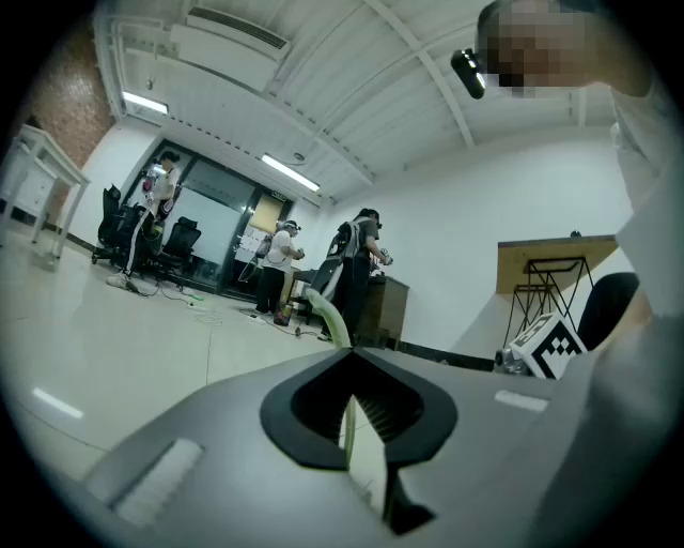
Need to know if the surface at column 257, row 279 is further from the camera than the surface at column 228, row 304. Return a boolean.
true
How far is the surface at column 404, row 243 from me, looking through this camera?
about 6.6 feet
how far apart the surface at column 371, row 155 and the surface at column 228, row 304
about 11.0 feet
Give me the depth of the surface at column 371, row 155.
about 8.1 feet
